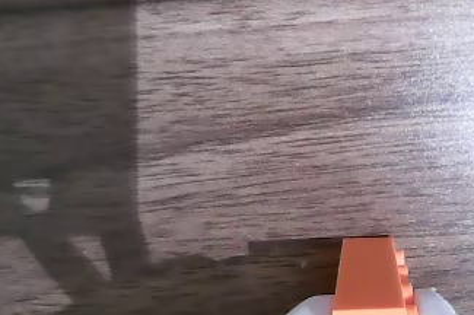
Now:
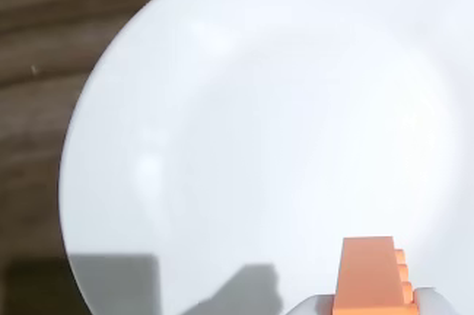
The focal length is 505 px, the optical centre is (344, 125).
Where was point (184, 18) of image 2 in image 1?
out of view
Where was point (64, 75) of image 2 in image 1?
out of view
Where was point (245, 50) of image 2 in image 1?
out of view
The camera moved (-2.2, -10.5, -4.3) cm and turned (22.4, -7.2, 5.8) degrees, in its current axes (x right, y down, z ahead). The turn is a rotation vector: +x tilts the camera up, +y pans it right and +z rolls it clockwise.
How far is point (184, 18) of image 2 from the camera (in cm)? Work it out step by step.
Match in image 1: out of view, so can't triangulate
Estimated depth ≈ 22.1 cm
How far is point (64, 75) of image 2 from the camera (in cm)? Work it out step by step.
Match in image 1: out of view, so can't triangulate
Estimated depth ≈ 23.3 cm
